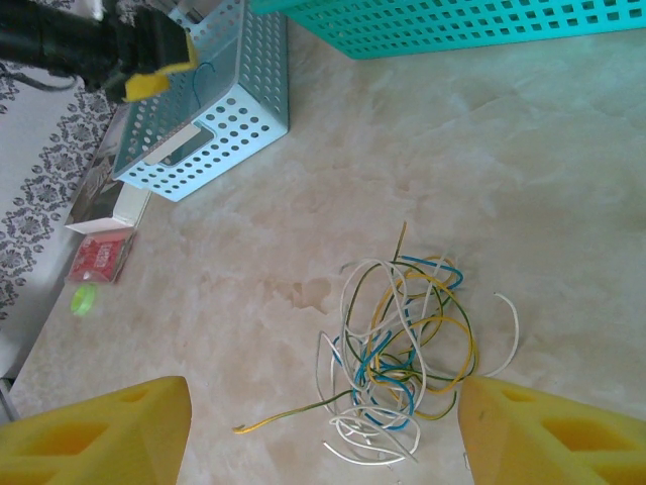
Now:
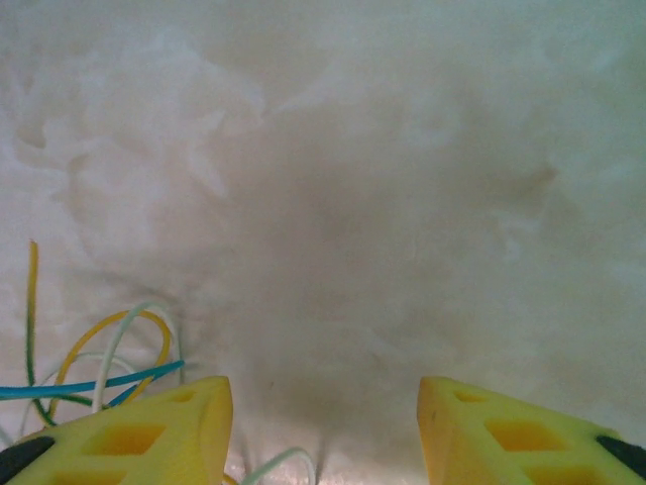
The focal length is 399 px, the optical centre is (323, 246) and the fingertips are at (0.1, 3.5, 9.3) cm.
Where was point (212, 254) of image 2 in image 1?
[482, 240]
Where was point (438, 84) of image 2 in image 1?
[616, 176]
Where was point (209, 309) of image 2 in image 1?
[475, 264]
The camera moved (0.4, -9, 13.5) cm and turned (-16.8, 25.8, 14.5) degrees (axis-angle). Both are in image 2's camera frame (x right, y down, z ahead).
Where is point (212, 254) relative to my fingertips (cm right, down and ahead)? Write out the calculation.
Match in image 1: (482, 240)
Lens distortion: small
With the camera's turn undone = (482, 240) rotated by (16.8, -25.8, -14.5) degrees = (277, 106)
Disparity in y = 106 - 254 = -148 px
Pixels from centre = 106 - 246 = -140 px
Depth = (focal length * move down - pixels from centre * move ahead) / disparity = (399 * (-9) - (-140) * 13.5) / (-148) = (-3591 - (-1890)) / (-148) = -1701 / (-148) = 11.5 cm
Right of the camera = (x - centre x) * depth / focal length = (212 - 323) * 11.5 / 399 = -3.2 cm
Down from the camera = (y - centre y) * depth / focal length = (254 - 246) * 11.5 / 399 = 0.2 cm
Offset = (right, down, depth) - fingertips = (-3.2, 0.2, 11.5) - (0.1, 3.5, 9.3) = (-3.3, -3.3, 2.2) cm
If I closed now, would that point be between the fingertips? no
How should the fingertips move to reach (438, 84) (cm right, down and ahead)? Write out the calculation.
Match in image 1: (616, 176)
Lens distortion: small
With the camera's turn undone = (616, 176) rotated by (16.8, -25.8, -14.5) degrees = (377, 24)
Disparity in x = 377 - 438 = -61 px
Pixels from centre = 377 - 323 = 54 px
Depth = (focal length * move right - pixels from centre * move ahead) / disparity = (399 * 0.4 - 54 * 13.5) / (-61) = (159.6 - 729) / (-61) = -569.4 / (-61) = 9.3 cm
Right of the camera = (x - centre x) * depth / focal length = (438 - 323) * 9.3 / 399 = 2.7 cm
Down from the camera = (y - centre y) * depth / focal length = (84 - 246) * 9.3 / 399 = -3.8 cm
Offset = (right, down, depth) - fingertips = (2.7, -3.8, 9.3) - (0.1, 3.5, 9.3) = (2.6, -7.3, 0.0) cm
If I closed now, would that point be between the fingertips? no
